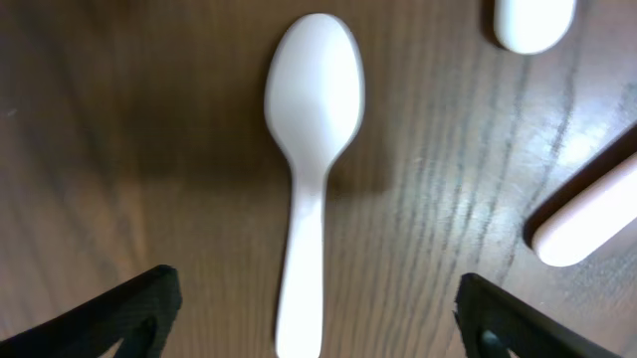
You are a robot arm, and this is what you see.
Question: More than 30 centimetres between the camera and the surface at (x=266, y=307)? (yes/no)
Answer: no

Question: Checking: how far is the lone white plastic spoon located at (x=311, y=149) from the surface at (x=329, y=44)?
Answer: Straight line: 3.9 centimetres.

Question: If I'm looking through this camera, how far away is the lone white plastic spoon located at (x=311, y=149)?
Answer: The lone white plastic spoon located at (x=311, y=149) sits about 12.7 centimetres away.

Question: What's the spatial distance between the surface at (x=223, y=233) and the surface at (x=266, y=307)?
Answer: 4.4 centimetres

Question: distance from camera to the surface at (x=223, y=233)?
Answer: Approximately 14.4 centimetres.

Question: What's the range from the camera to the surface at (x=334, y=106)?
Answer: It's about 12.0 centimetres away.

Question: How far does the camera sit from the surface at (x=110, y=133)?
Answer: Looks like 13.2 centimetres.

